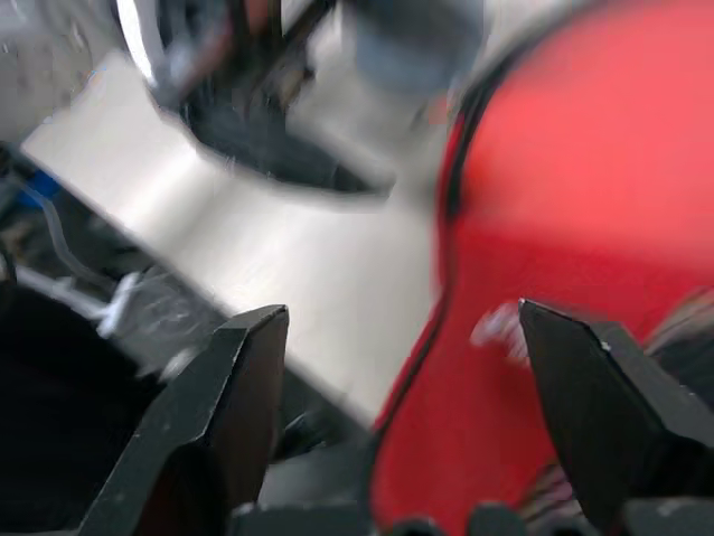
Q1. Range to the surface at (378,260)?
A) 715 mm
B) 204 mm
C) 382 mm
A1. B) 204 mm

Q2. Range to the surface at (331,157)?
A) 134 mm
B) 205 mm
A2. A) 134 mm

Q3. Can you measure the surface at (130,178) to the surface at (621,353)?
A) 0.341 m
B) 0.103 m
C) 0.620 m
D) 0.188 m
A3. A) 0.341 m

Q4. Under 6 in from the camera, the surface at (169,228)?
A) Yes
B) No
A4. B) No

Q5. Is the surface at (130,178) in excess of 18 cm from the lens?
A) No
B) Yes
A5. B) Yes

